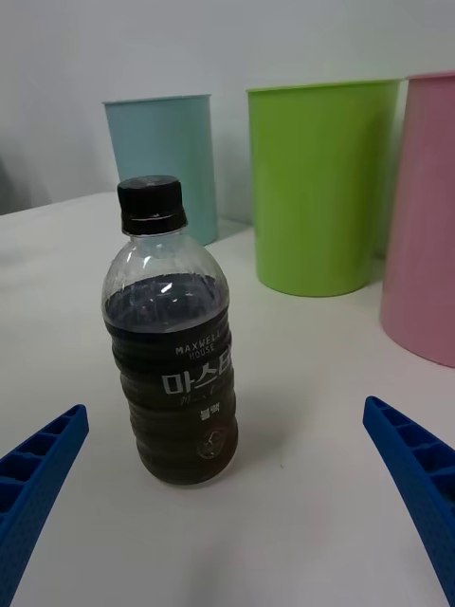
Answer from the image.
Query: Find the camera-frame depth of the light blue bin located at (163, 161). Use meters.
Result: It's roughly 0.532 meters from the lens.
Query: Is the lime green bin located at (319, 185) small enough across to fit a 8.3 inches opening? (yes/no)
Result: Yes.
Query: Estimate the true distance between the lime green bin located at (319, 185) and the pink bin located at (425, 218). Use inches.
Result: I'd say 4.7 inches.
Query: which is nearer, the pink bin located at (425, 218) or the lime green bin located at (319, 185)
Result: The pink bin is closest.
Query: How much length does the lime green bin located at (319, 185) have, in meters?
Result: That's around 0.221 meters.
